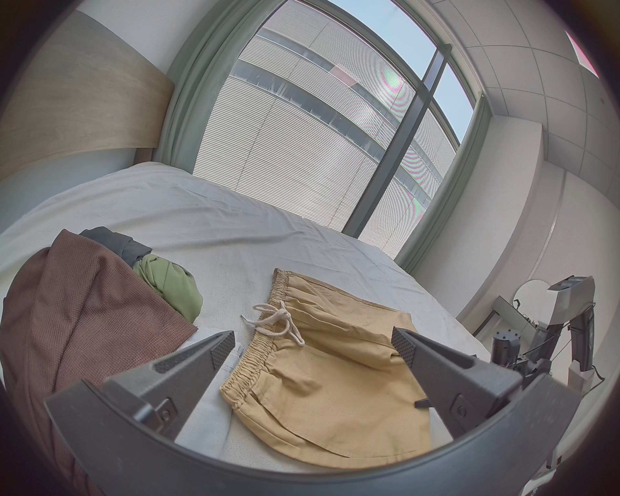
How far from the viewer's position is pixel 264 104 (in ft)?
2.826

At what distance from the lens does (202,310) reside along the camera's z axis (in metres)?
0.231

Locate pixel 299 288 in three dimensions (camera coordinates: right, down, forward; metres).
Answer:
(-0.023, 0.090, 0.370)

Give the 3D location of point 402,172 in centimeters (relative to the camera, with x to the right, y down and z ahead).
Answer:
(87.1, -70.6, 136.7)

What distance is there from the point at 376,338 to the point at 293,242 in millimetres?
476

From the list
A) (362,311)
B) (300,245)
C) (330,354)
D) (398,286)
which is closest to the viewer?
(330,354)

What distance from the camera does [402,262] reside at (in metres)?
1.739

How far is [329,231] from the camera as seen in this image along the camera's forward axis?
118.0cm

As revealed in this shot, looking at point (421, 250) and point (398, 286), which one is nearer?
point (398, 286)

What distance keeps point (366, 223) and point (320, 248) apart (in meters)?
0.864

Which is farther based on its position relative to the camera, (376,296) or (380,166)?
(380,166)

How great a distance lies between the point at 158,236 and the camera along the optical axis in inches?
11.54

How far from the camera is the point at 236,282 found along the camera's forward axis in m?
0.324

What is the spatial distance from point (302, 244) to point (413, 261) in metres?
1.669

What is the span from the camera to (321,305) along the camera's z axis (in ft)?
1.084

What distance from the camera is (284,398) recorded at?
16.9 centimetres

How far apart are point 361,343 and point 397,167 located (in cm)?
148.7

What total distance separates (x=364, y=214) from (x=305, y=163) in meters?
0.664

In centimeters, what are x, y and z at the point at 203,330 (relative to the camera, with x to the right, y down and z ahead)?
(-14.4, 11.1, 19.0)

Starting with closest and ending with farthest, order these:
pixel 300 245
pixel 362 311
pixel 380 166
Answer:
pixel 362 311 < pixel 300 245 < pixel 380 166

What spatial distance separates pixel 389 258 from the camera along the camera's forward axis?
1.436 m

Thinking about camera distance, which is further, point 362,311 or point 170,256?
point 362,311

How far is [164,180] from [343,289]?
86.1 centimetres
